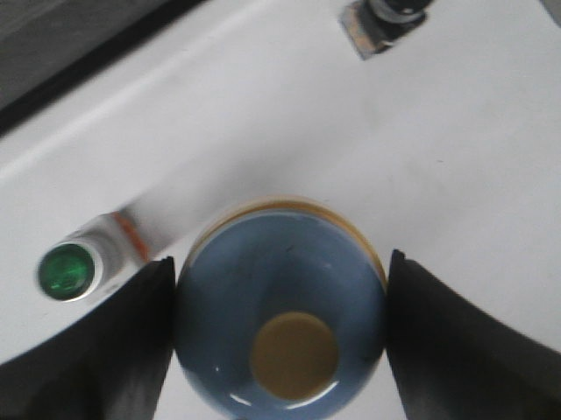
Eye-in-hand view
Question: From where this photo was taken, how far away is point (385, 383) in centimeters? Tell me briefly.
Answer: Estimated at 27.6 centimeters.

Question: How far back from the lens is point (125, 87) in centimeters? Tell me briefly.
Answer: It's about 27.1 centimeters away.

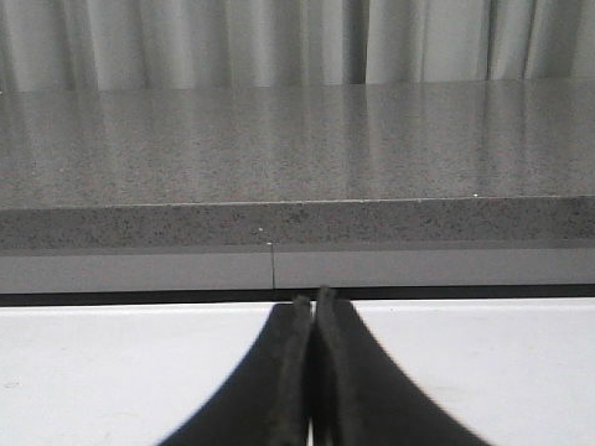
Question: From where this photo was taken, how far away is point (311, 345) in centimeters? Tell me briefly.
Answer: Estimated at 10.8 centimeters.

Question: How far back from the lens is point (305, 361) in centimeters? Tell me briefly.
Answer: It's about 10.1 centimeters away.

